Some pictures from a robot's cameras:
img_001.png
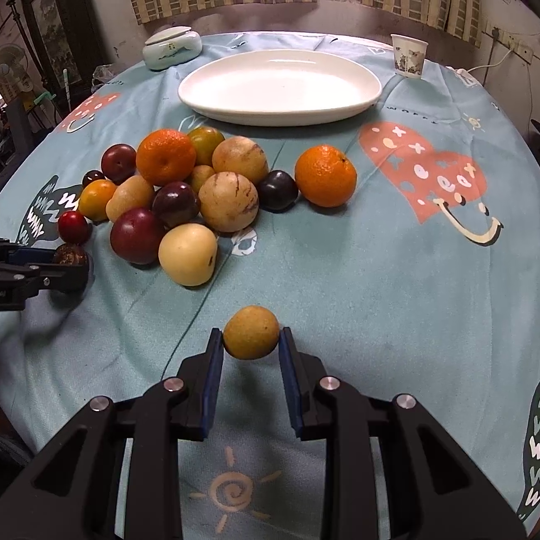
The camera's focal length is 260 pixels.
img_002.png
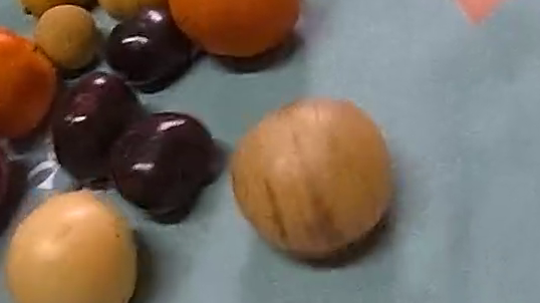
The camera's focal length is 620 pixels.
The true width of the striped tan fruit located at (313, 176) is 4.0cm.
